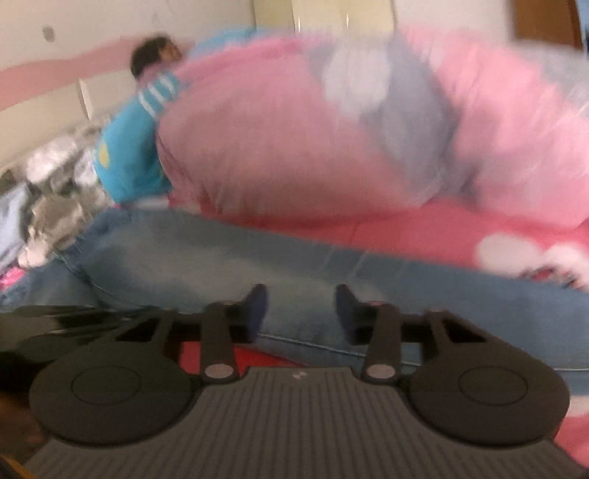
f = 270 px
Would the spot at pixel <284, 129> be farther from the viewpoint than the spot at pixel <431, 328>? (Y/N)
Y
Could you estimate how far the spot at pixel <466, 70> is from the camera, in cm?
23.2 cm
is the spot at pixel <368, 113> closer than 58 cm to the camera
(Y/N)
Y
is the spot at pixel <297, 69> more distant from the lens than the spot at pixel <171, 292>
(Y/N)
Y
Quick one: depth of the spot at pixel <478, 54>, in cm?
23.0 cm
